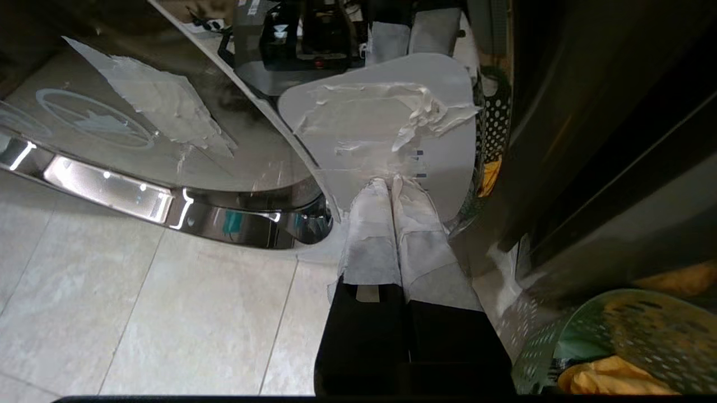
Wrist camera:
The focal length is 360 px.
Is pixel <695, 238> farther from the camera than pixel <208, 334>, or is it the other way around?
[a] pixel <695, 238> [b] pixel <208, 334>
b
Please report the distance between the lens and pixel <195, 273>.
[a] 30.8 inches [b] 84.0 inches [c] 50.9 inches
a
Find the distance between pixel <594, 361> and the camera.
[a] 10.2 inches [b] 22.2 inches [c] 48.4 inches [d] 4.7 inches
b
Give me the depth of pixel <558, 279>.
[a] 29.5 inches [b] 18.6 inches [c] 11.7 inches
b
So how far is pixel <195, 273> from pixel <547, 219>?
[a] 13.2 inches [b] 6.4 inches [c] 27.4 inches
c
